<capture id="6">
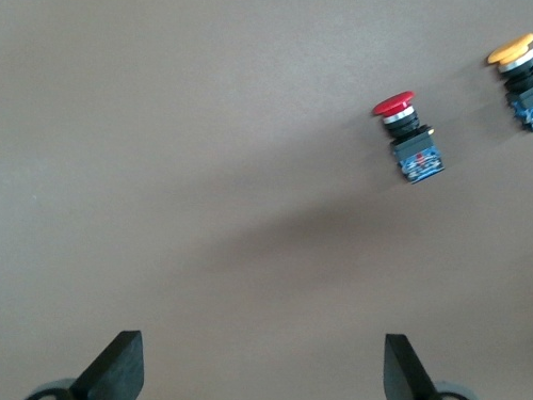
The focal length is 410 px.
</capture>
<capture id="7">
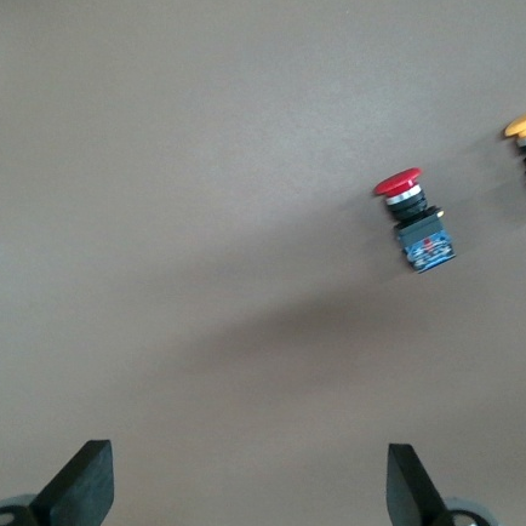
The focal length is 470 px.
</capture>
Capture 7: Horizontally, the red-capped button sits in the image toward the right.
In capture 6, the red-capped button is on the right.
